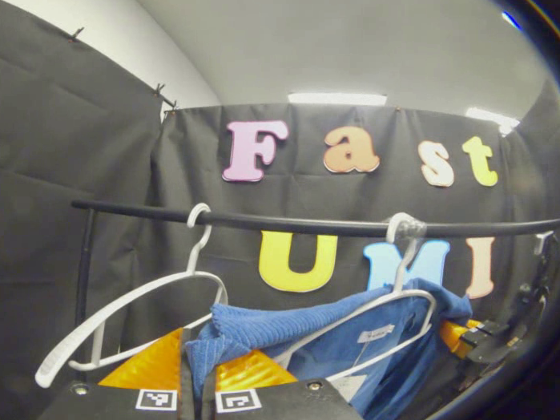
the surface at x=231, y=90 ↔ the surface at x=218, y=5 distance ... 1413 mm
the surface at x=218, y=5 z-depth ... 1499 mm
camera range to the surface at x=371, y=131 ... 1030 mm
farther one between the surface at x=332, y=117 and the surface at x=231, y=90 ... The surface at x=231, y=90
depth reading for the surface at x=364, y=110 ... 1069 mm
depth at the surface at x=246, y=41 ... 2003 mm
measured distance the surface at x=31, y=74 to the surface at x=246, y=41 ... 2135 mm
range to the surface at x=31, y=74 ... 438 mm
